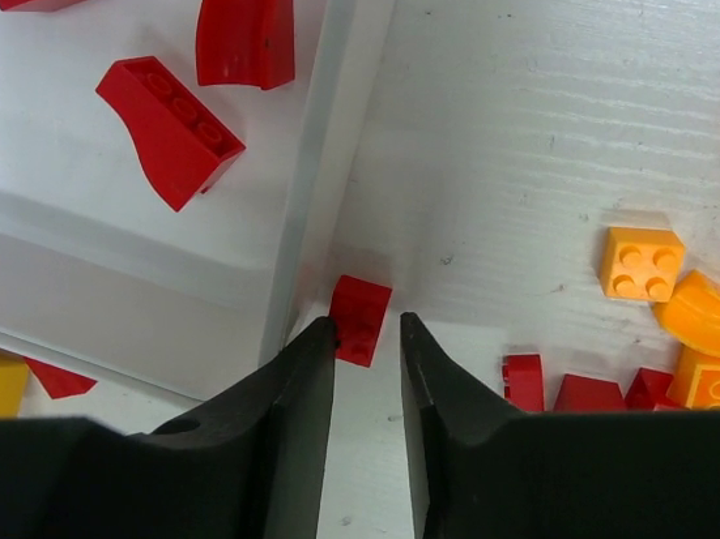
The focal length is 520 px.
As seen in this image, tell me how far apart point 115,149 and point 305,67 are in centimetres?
6.1

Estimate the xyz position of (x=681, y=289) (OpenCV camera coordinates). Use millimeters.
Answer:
(83, 5, 129)

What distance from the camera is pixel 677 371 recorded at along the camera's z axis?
14.2cm

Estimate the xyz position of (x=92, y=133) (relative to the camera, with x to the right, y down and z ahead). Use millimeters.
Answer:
(-74, -37, 144)

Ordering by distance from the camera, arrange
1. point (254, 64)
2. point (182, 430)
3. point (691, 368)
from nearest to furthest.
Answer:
1. point (182, 430)
2. point (254, 64)
3. point (691, 368)

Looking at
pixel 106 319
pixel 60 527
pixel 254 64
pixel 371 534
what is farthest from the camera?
pixel 371 534

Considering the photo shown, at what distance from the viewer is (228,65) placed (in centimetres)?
11.3

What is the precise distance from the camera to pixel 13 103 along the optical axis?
0.144 metres

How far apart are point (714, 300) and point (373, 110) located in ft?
0.325

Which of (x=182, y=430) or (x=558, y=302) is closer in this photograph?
(x=182, y=430)

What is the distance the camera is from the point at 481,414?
7.6cm

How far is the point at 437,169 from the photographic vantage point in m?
0.132

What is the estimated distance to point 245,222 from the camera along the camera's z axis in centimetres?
14.8

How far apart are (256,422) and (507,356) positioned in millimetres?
100

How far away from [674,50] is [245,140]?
4.10 inches

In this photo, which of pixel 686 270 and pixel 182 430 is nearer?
pixel 182 430

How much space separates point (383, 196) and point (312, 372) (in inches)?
2.04

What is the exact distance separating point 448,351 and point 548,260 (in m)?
0.042

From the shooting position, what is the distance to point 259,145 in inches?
5.34

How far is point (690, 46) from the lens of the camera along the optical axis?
0.107m

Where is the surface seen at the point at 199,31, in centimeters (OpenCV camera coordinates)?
(-3.4, -5.1, 11.1)

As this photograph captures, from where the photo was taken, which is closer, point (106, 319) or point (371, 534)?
point (106, 319)

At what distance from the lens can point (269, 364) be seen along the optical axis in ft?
0.345
